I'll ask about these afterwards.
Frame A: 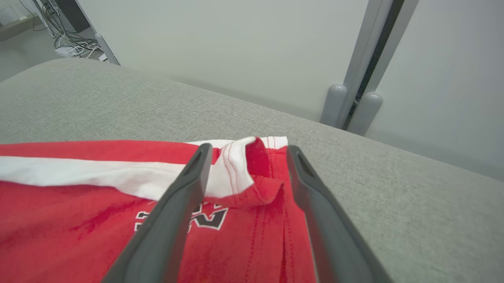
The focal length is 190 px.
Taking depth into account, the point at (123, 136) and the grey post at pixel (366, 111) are 17 inches apart.
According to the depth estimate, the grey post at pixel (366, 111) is 16 inches from the camera.
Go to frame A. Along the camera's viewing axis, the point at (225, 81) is 23 inches out.
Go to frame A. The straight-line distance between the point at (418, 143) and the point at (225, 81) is 20 inches.
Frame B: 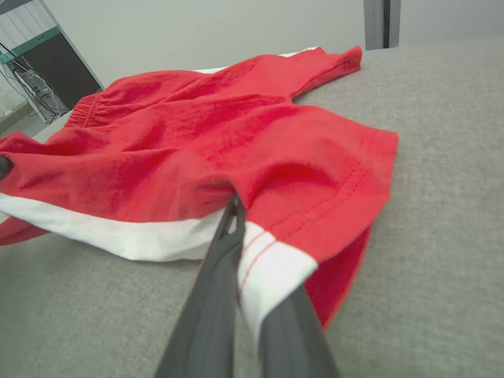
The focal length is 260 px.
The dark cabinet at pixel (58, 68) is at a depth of 68 inches.
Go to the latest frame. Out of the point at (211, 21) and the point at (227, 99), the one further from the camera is the point at (211, 21).
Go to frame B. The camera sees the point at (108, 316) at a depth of 6 inches.
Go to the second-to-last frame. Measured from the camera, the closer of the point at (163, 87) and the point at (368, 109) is the point at (163, 87).
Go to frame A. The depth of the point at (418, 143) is 15 inches.
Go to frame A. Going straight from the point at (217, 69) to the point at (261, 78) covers 6 inches.
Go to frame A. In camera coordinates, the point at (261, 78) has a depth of 20 inches.
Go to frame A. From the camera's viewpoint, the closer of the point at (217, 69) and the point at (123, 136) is the point at (123, 136).
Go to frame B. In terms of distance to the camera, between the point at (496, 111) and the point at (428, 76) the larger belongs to the point at (428, 76).
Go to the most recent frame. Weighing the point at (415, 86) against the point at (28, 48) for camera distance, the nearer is the point at (415, 86).
